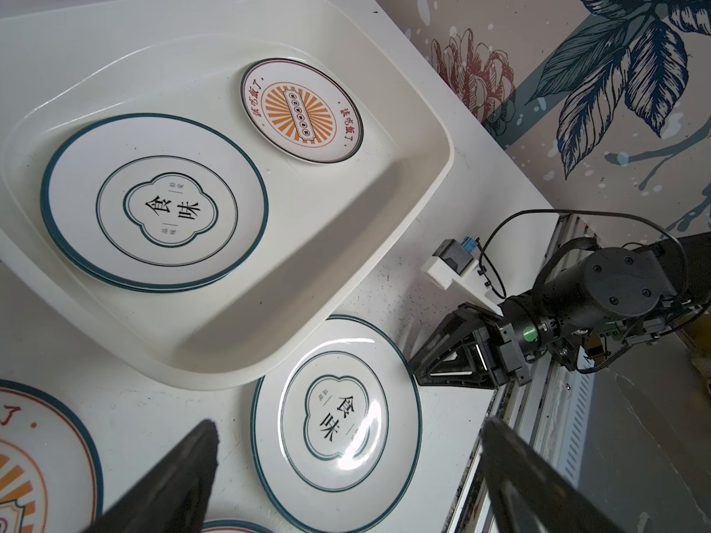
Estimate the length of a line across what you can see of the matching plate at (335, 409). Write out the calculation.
Actual size ~ 17.6 cm
Edge pixels: (269, 497), (407, 371)
Apparent size = sqrt((407 - 269)**2 + (497 - 371)**2) = 187 px
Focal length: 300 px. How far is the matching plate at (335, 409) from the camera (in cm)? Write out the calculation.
Depth = focal length * actual size / apparent size = 300 * 17.6 / 187 = 28.2 cm
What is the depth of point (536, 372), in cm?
46.0
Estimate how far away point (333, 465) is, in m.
0.29
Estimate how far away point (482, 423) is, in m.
0.38
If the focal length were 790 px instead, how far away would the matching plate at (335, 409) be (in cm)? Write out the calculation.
Depth = focal length * actual size / apparent size = 790 * 17.6 / 187 = 74.4 cm
